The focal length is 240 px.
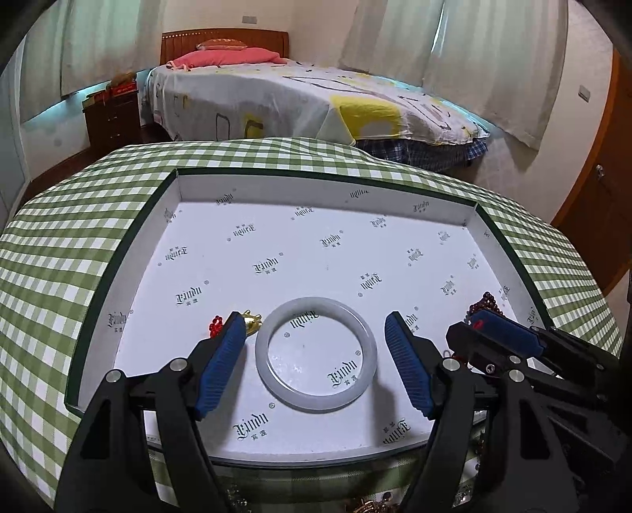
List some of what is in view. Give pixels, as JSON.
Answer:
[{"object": "green-and-white checked cloth", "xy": [59, 245]}, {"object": "pale white jade-like bangle", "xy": [314, 354]}, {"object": "red knotted cord", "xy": [215, 327]}]

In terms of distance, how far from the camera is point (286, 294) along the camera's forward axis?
159mm

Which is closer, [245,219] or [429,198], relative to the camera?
[245,219]

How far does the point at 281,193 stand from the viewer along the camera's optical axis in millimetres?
219

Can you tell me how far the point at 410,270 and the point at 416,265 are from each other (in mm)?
11

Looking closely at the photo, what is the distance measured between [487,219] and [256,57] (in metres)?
2.073

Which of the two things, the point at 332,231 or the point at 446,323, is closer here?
the point at 446,323

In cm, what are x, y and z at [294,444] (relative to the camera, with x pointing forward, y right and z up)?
(9.4, -1.1, -9.6)

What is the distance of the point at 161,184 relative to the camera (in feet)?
0.559

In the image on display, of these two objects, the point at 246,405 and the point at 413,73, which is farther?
the point at 413,73

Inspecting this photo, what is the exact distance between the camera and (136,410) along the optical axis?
0.052 m

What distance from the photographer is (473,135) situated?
102.5cm

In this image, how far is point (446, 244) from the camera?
0.227 metres

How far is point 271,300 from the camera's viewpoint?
154mm

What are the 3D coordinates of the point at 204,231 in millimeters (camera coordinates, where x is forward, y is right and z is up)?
(187, -93, 19)

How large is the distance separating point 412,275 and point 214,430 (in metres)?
0.178

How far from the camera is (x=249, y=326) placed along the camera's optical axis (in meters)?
0.135

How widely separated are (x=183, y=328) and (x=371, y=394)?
0.117 metres
